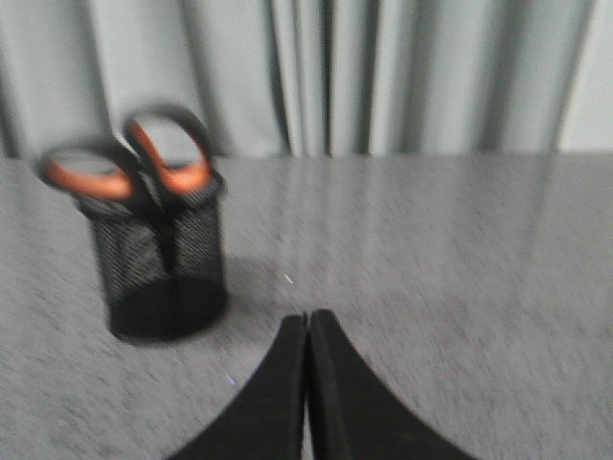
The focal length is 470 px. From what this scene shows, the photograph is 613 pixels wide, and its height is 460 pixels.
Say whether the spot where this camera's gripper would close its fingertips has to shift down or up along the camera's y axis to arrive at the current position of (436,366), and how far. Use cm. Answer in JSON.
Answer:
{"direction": "down", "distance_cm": 5.6}

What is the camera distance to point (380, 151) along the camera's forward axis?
687mm

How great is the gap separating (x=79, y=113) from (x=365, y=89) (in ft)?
1.291

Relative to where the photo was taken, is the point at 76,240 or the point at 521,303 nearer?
the point at 521,303

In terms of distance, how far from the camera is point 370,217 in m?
0.477

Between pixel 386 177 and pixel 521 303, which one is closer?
pixel 521 303

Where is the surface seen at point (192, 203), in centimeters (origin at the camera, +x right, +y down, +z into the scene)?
(-6.7, -0.9, 26.5)

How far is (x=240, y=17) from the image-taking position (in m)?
0.620

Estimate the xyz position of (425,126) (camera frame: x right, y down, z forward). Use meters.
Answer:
(0.173, -0.141, 0.706)

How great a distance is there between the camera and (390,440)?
0.064 metres

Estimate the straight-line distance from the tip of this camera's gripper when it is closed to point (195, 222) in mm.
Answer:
170

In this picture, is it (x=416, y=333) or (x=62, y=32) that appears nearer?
(x=416, y=333)

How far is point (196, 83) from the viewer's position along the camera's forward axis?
24.94 inches

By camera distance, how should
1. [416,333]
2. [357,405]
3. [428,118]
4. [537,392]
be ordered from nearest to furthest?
[357,405], [537,392], [416,333], [428,118]

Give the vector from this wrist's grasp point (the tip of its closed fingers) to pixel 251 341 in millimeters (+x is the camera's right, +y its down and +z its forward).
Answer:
(-39, 46, 185)

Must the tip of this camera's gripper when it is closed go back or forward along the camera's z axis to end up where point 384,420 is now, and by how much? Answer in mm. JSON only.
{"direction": "back", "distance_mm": 48}

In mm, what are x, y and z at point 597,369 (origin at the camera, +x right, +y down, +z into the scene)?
(168, 88, 278)

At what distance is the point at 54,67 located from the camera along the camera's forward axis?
605 millimetres

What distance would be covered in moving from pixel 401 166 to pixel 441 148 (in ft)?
0.391

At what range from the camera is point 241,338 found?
1.003 ft

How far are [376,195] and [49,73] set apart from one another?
44.6 centimetres

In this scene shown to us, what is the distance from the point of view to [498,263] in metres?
0.391

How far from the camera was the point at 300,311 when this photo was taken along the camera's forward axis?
0.332m

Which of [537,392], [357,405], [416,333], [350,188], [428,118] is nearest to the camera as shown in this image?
[357,405]

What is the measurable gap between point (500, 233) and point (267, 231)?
21.9cm

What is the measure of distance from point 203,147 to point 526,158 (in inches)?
20.06

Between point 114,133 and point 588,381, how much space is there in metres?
0.625
